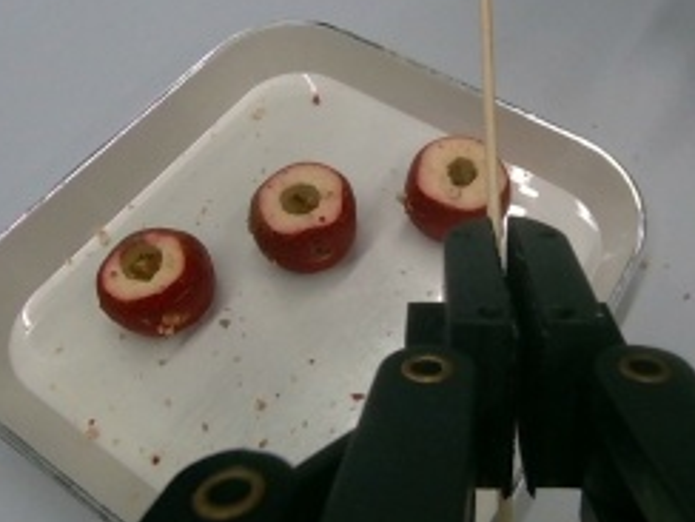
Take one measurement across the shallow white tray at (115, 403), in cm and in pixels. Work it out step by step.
Physical size ≈ 15.2 cm
Edges: (29, 457), (459, 83)
Size in the image = √((459 - 29)² + (457 - 83)²) = 570 px
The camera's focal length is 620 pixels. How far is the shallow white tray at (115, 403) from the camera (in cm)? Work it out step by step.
Depth = focal length · physical size / size in the image = 620 · 15.2 / 570 = 16.5 cm
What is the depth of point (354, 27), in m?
0.241
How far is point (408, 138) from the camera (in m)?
0.207
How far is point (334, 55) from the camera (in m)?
0.215
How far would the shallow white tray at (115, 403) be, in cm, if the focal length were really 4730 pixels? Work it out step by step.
Depth = focal length · physical size / size in the image = 4730 · 15.2 / 570 = 126.1 cm
